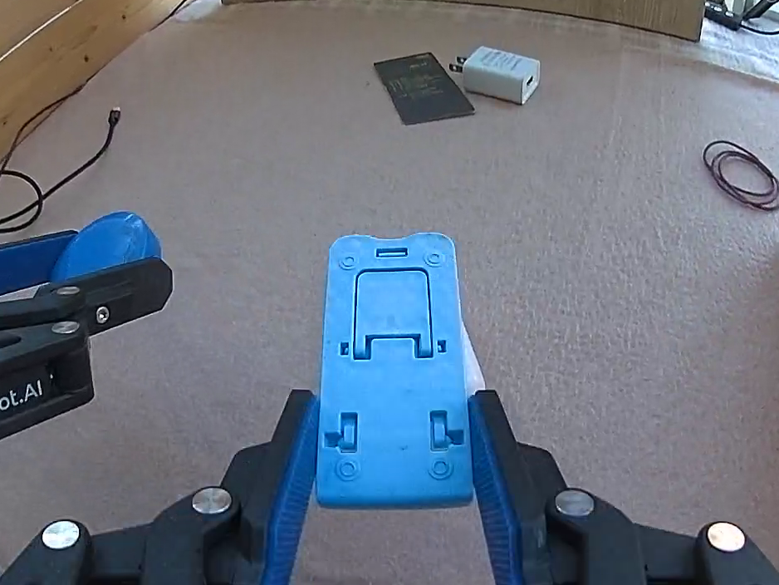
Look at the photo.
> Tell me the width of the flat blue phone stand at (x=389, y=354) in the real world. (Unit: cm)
Around 3.8 centimetres across.
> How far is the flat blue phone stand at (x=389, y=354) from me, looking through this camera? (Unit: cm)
I'd estimate 12.7 centimetres.
